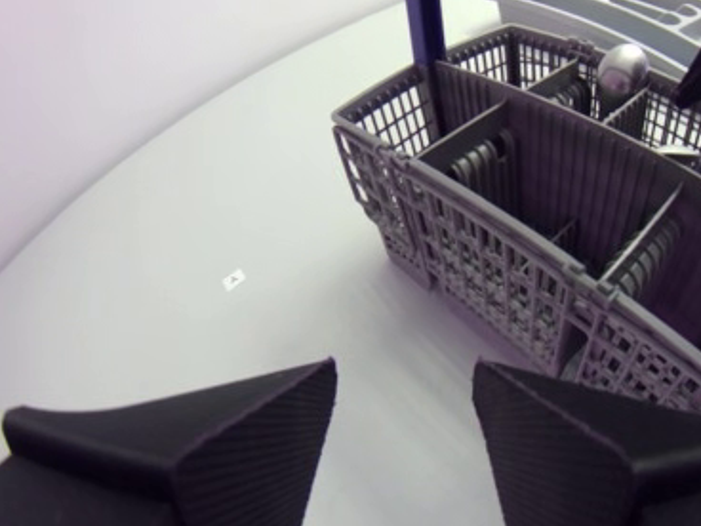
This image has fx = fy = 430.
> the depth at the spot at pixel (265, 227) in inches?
14.3 in.
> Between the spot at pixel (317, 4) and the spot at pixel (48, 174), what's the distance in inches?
19.3 in.
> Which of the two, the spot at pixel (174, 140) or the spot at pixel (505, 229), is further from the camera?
The spot at pixel (174, 140).
